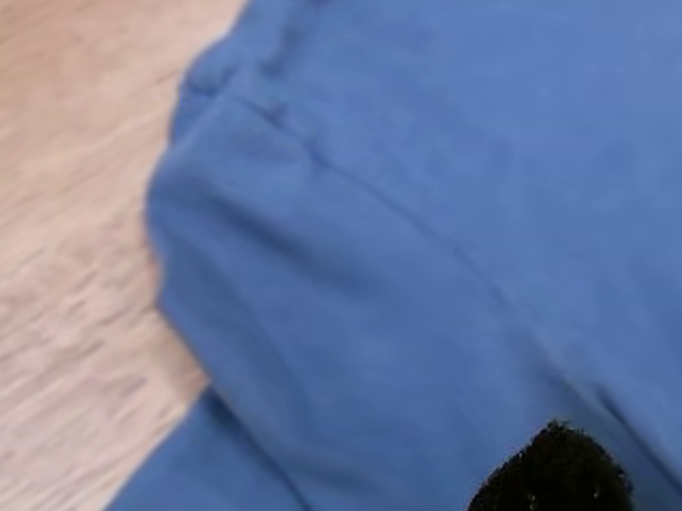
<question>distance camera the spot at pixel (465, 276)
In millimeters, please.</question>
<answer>Approximately 254 mm</answer>
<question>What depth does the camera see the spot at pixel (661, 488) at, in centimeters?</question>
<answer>Approximately 23.0 cm</answer>
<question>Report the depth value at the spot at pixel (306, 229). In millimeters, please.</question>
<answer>Approximately 257 mm</answer>
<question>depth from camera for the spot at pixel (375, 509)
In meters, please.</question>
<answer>Approximately 0.235 m</answer>
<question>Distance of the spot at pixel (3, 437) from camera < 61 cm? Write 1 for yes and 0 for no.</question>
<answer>1</answer>
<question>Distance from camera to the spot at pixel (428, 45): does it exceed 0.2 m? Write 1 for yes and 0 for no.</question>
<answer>1</answer>
